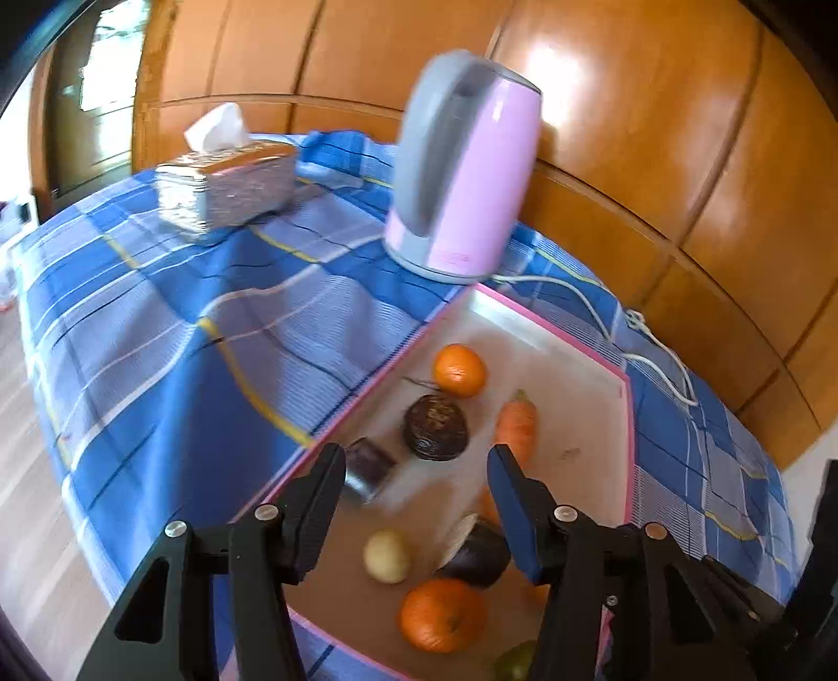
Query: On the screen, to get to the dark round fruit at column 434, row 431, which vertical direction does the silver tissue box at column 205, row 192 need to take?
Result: Down
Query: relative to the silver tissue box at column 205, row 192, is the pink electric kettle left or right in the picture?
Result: Right
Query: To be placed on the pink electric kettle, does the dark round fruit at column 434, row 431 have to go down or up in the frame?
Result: Up
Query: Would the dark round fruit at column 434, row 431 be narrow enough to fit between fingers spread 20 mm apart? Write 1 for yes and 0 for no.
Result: 0
